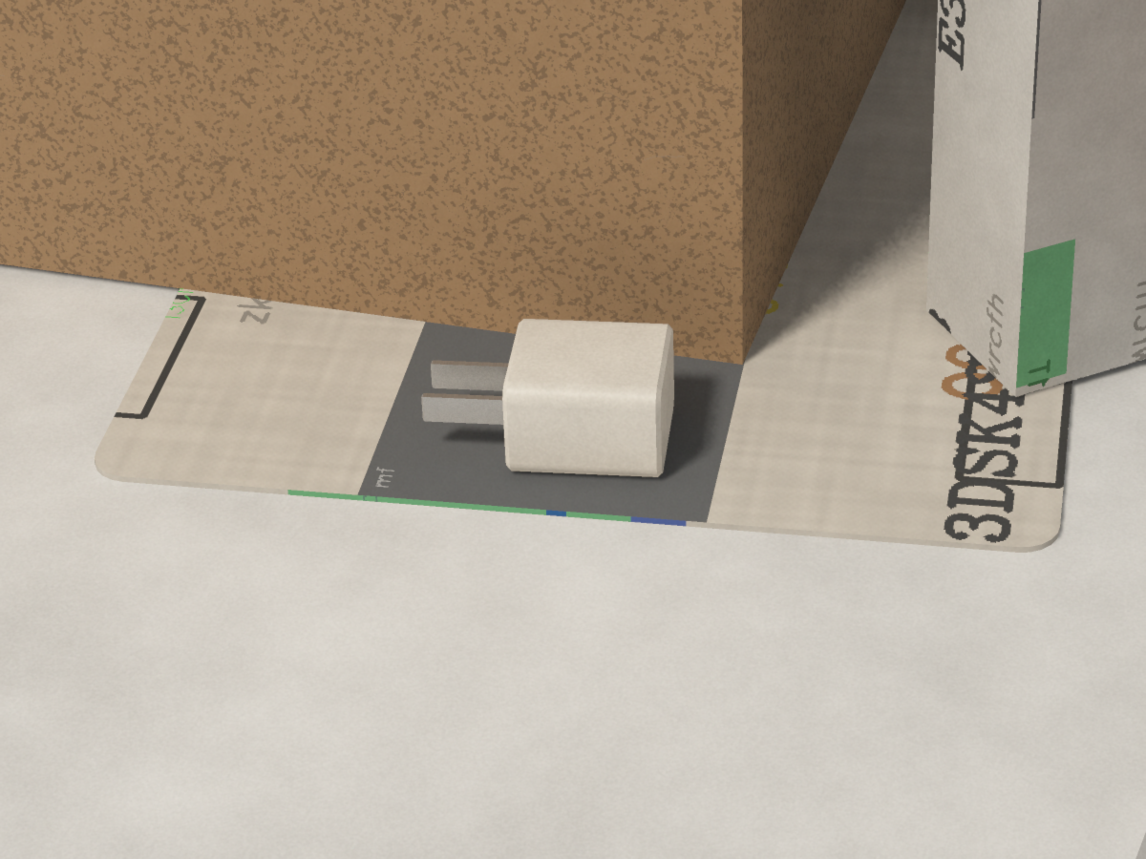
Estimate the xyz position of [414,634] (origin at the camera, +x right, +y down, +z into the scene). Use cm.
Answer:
(-3.2, 4.1, 63.4)

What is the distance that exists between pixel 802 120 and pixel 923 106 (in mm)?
76

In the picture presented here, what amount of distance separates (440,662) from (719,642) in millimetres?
55

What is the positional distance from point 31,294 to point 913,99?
22.8 cm

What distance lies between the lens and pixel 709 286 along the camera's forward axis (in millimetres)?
699

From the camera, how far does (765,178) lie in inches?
27.70

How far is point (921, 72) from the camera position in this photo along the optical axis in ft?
2.68

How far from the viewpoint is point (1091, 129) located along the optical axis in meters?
0.66

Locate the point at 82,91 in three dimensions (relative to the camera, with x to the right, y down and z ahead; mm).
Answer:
(-111, -77, 718)

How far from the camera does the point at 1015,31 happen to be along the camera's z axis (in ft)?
2.13

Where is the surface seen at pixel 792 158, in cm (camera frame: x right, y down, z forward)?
(5.0, -6.2, 73.0)

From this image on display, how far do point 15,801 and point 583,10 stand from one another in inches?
8.03

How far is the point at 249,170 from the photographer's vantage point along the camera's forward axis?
0.72 meters

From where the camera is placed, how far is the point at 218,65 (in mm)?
703

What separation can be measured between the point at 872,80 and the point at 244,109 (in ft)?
0.60

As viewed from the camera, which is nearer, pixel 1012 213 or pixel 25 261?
pixel 1012 213

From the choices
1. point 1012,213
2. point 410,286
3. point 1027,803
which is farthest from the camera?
point 410,286

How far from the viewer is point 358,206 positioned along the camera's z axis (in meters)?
0.71

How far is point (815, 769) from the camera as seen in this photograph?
597 mm

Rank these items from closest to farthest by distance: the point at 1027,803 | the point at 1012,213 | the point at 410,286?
1. the point at 1027,803
2. the point at 1012,213
3. the point at 410,286

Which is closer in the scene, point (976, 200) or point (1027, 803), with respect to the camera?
point (1027, 803)

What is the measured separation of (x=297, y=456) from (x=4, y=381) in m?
0.08
